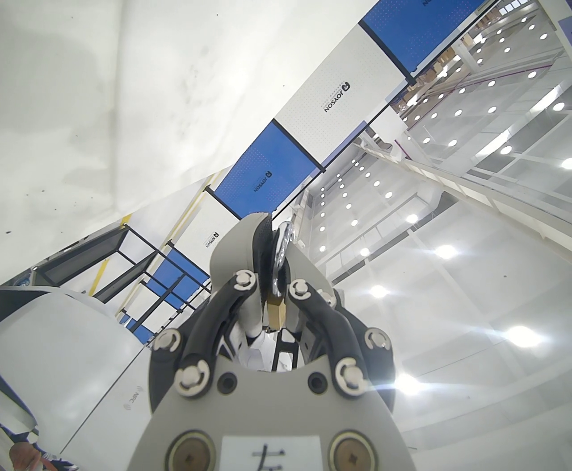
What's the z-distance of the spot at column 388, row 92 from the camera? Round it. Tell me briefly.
Its depth is about 247 centimetres.
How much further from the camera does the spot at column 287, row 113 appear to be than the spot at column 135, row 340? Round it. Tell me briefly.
Close to 239 centimetres.
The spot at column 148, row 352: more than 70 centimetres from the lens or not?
no
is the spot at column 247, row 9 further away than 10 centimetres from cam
yes
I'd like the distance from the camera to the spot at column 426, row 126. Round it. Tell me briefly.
That's 939 centimetres.
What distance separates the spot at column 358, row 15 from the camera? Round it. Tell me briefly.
About 44 centimetres.
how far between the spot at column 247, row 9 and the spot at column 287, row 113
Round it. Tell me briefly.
approx 303 centimetres
